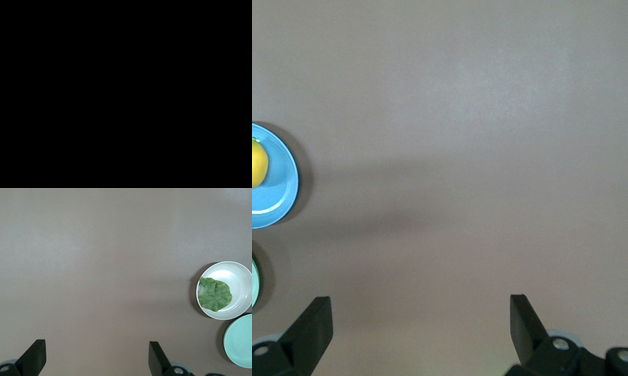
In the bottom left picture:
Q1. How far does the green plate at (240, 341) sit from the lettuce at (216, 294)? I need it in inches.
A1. 8.0 inches.

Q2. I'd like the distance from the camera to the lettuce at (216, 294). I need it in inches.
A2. 23.0 inches.

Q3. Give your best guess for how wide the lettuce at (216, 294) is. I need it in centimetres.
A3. 10.7 centimetres.

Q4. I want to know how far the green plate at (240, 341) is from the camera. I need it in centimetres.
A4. 61.8 centimetres.

